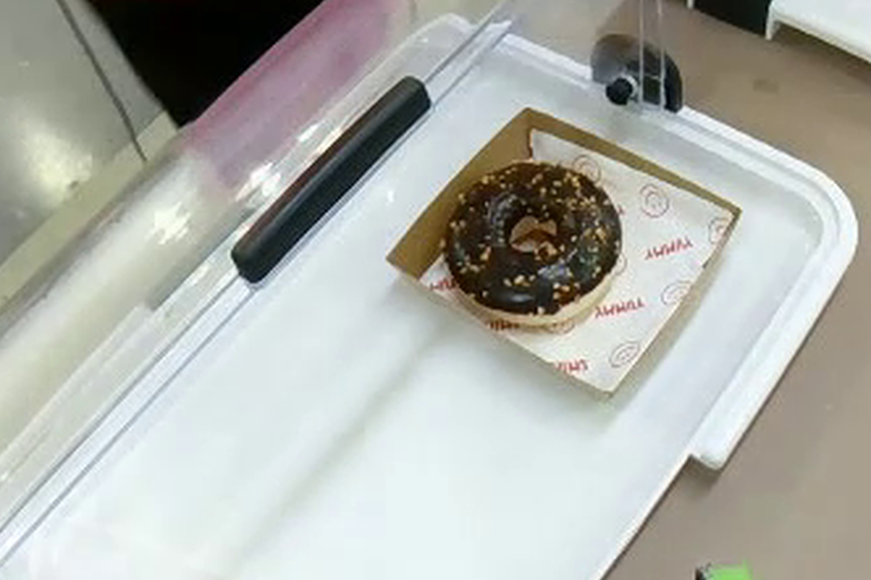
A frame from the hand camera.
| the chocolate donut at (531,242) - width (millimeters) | 91 |
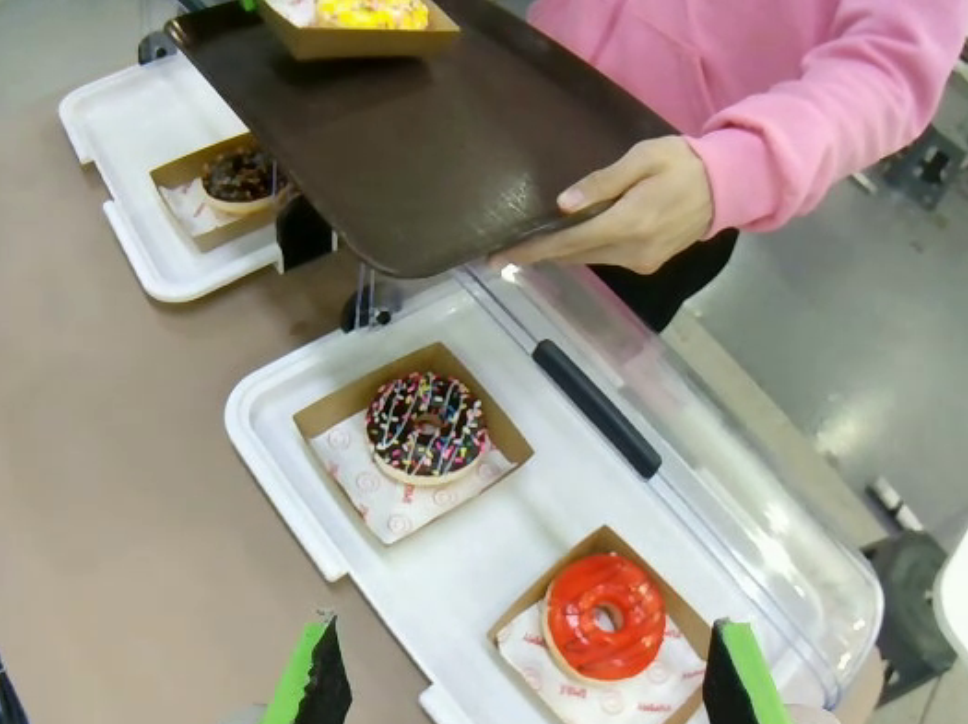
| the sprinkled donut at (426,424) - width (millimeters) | 89 |
